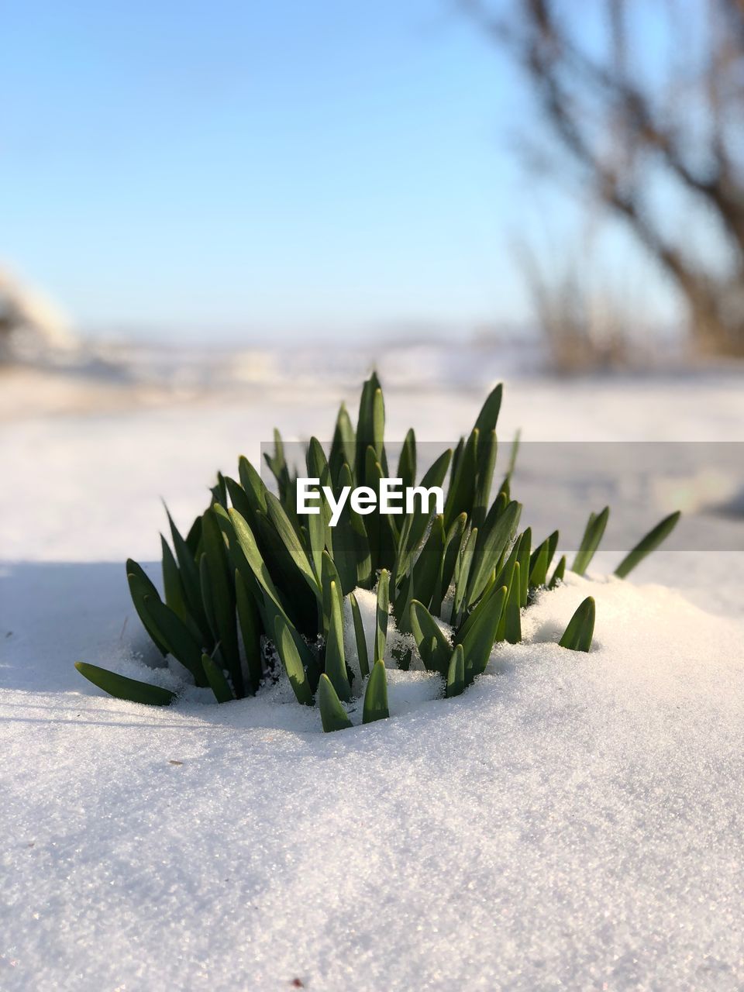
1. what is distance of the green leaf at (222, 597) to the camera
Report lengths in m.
approximately 0.588 metres
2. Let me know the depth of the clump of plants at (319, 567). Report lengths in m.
approximately 0.547 metres
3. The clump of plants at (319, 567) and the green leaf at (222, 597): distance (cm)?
approximately 6.0 centimetres
